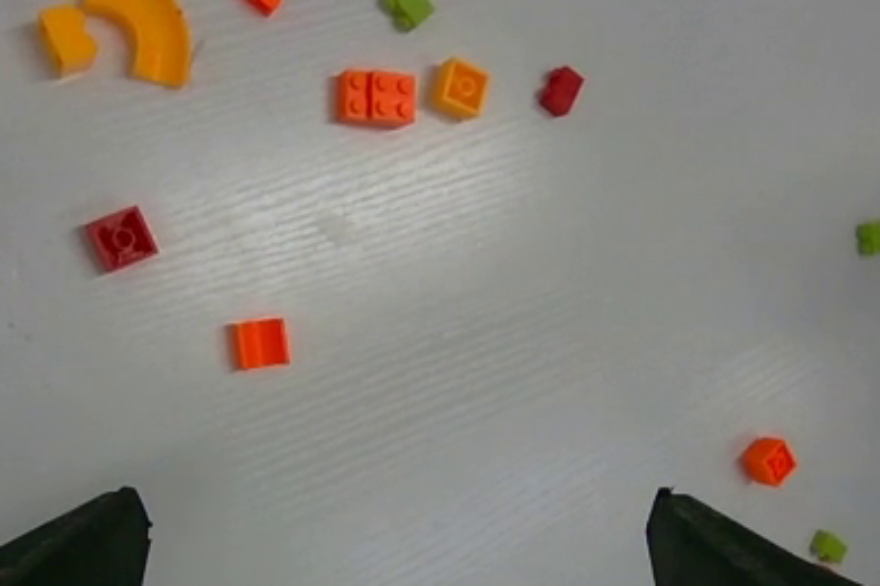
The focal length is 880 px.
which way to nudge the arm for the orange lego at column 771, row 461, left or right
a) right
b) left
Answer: a)
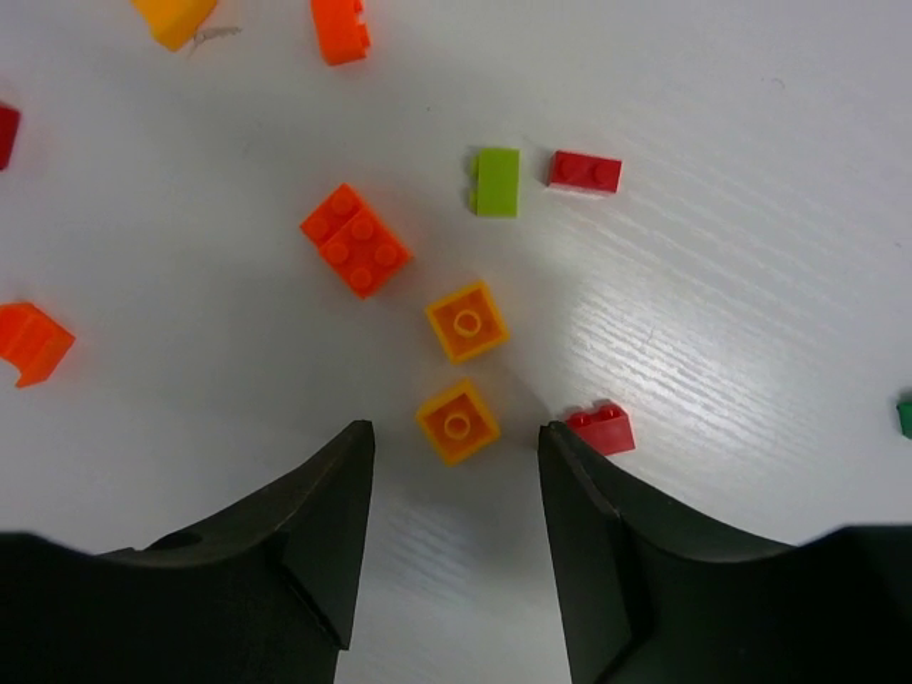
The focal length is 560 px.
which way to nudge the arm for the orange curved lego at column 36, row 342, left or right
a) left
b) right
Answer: a)
